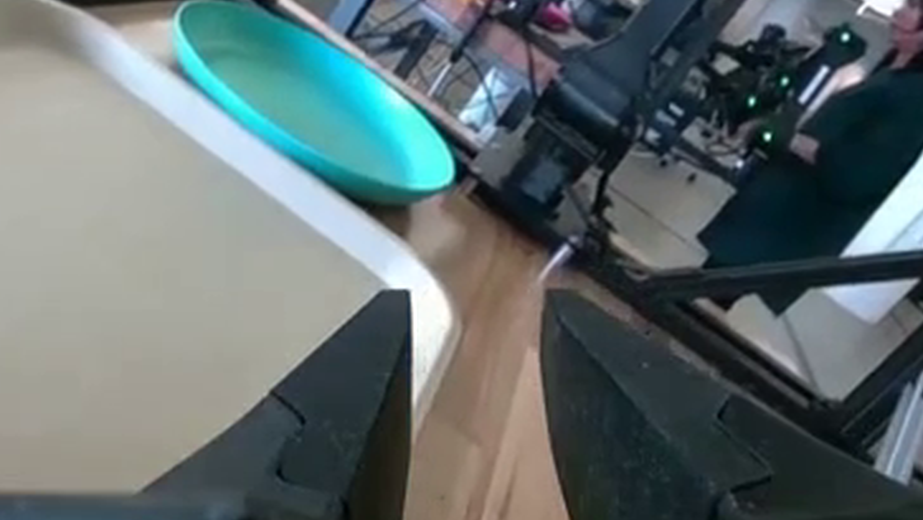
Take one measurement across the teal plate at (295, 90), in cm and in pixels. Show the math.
Real size ≈ 24.5 cm
Edge pixels: (177, 11), (443, 189)
Apparent size = √((443 − 177)² + (189 − 11)²) = 320 px
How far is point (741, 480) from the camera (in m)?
0.060
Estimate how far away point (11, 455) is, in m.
0.274
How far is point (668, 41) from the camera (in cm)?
69.7
